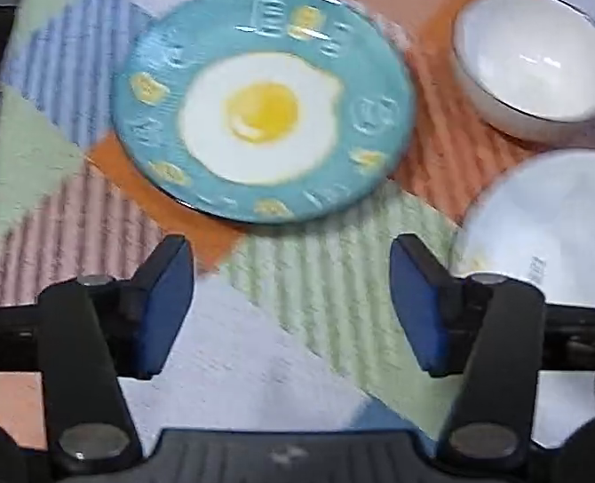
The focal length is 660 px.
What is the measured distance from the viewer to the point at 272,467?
64 mm

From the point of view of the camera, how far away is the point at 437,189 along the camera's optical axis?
436mm

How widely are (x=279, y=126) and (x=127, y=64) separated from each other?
11.3cm

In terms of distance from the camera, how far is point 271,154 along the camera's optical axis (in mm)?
434

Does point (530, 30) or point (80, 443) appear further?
point (530, 30)

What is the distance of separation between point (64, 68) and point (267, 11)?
161 millimetres

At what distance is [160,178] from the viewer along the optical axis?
399mm

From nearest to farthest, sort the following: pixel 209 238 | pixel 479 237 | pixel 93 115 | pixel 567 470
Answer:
pixel 567 470
pixel 479 237
pixel 209 238
pixel 93 115

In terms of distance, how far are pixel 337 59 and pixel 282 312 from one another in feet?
0.623

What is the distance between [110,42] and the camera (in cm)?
48.1

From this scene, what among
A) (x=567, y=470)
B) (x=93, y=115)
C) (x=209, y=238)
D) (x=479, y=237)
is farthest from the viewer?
(x=93, y=115)

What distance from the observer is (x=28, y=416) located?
1.170ft

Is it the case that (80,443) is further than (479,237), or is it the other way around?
(479,237)

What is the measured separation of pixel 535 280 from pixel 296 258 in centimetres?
14.6

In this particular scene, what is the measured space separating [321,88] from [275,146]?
0.193 ft

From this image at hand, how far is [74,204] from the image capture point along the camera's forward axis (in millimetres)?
419

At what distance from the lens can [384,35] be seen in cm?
45.1

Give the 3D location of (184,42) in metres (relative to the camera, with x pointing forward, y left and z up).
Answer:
(0.460, 0.083, 0.143)

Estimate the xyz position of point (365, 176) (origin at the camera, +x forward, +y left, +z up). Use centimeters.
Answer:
(41.1, -4.2, 4.0)

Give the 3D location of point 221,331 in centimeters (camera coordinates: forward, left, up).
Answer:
(38.8, 4.4, -5.4)

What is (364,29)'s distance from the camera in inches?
17.95

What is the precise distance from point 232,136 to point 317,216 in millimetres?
89
